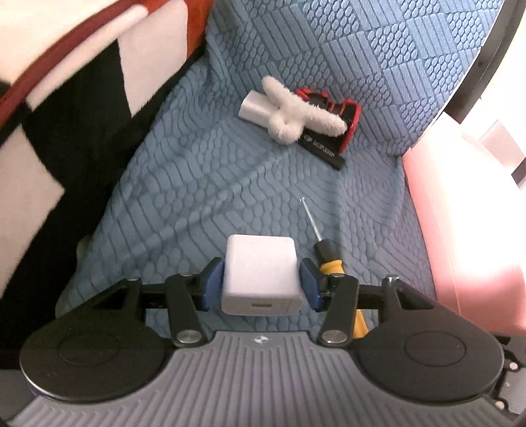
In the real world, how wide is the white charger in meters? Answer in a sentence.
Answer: To grasp the white charger, the gripper must open about 0.042 metres.
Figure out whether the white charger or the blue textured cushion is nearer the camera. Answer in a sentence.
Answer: Measured from the camera, the closer of the blue textured cushion and the white charger is the white charger.
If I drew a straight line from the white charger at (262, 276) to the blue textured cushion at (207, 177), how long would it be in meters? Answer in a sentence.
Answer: The direct distance between the white charger at (262, 276) and the blue textured cushion at (207, 177) works out to 0.124 metres.
